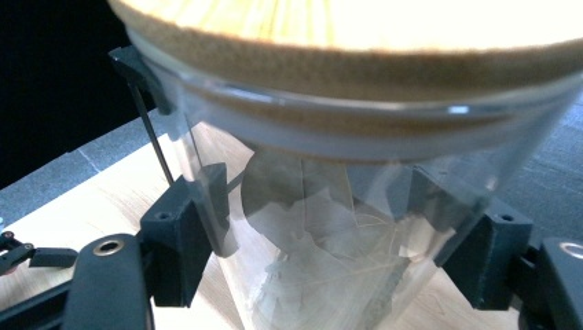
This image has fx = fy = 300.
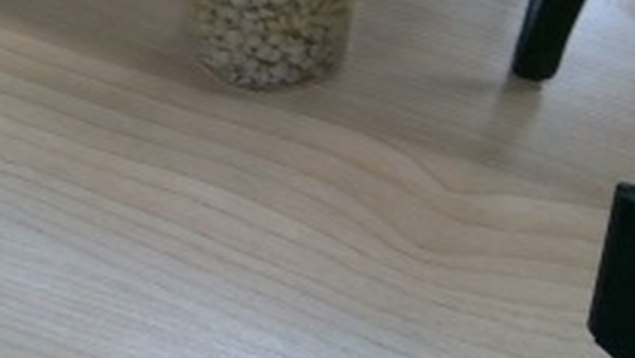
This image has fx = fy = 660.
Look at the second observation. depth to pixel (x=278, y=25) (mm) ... 218
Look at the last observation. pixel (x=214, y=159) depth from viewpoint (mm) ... 221
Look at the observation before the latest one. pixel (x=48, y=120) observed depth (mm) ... 1054
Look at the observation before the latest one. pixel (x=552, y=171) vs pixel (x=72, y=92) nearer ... pixel (x=552, y=171)
